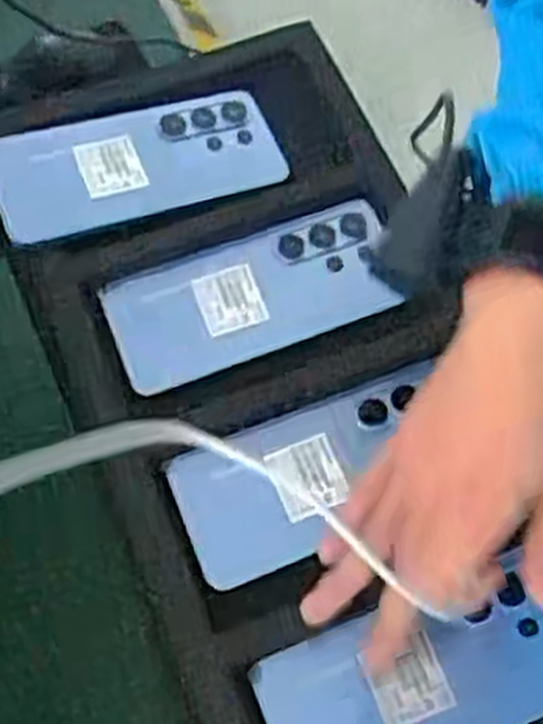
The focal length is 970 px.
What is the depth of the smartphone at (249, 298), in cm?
56.3
